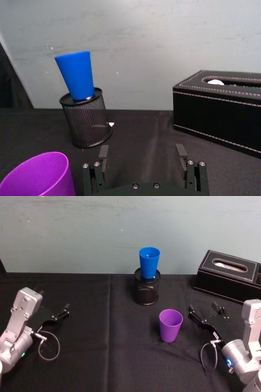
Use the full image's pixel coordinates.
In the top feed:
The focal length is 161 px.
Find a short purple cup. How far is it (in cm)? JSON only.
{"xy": [38, 173], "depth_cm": 19.1}
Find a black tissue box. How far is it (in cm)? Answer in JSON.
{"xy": [220, 110], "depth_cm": 24.8}
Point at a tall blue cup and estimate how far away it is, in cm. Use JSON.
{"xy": [78, 75], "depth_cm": 27.7}
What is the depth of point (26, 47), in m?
0.821
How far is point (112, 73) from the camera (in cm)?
72.0
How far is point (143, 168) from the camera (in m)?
0.248
